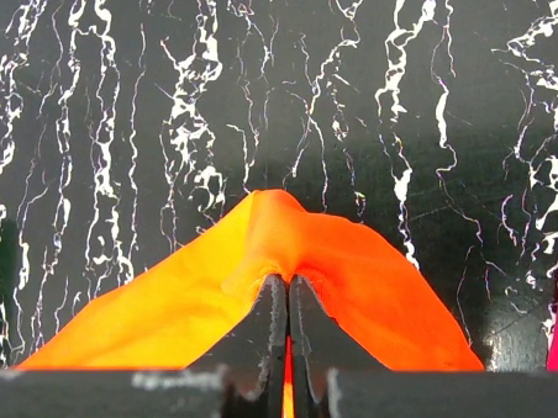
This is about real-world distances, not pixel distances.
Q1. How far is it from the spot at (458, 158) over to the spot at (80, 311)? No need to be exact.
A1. 37 centimeters.

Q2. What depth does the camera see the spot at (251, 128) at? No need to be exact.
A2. 48 centimeters.

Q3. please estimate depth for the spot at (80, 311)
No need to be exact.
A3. 46 centimeters.

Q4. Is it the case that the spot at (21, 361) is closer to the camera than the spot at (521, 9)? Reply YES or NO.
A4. NO.

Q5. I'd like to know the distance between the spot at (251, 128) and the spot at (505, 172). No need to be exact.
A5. 23 centimeters.

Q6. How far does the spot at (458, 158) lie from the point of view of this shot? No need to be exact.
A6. 40 centimeters.

